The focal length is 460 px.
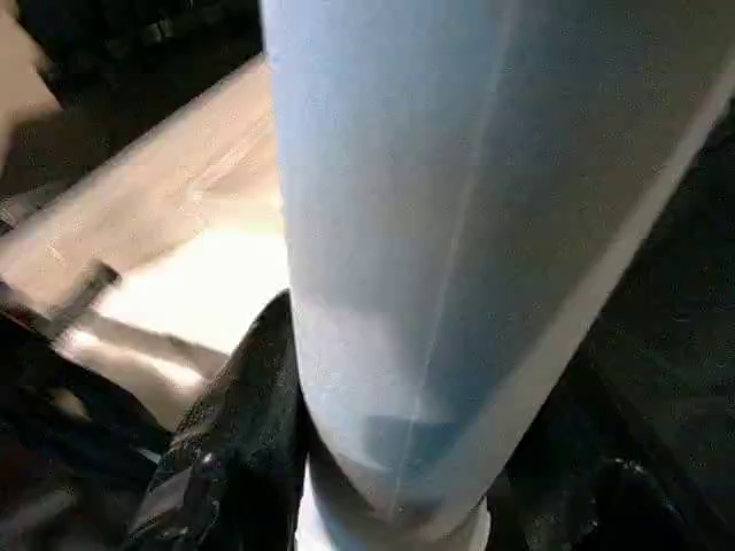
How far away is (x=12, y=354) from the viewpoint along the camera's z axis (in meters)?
0.22

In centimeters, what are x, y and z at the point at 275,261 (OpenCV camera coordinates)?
(-6.6, -1.2, 31.5)

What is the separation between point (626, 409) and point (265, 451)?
0.05 meters

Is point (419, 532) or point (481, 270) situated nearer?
point (481, 270)

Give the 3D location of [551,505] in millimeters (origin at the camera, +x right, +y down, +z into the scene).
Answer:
(28, 35, 70)

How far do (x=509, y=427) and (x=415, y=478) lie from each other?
0.02 metres

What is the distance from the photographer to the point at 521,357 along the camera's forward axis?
0.189 feet

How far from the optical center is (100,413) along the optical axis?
238 mm

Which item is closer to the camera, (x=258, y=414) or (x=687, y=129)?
(x=687, y=129)

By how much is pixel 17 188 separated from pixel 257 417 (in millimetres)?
603

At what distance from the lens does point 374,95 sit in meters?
0.04

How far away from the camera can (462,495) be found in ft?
0.26

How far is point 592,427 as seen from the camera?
0.07m

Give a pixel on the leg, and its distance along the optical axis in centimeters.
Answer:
(461, 230), 4.6 centimeters

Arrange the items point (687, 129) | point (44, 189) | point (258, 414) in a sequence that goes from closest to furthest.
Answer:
point (687, 129), point (258, 414), point (44, 189)

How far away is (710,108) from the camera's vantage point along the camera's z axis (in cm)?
4.1

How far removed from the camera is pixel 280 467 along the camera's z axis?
0.213 feet
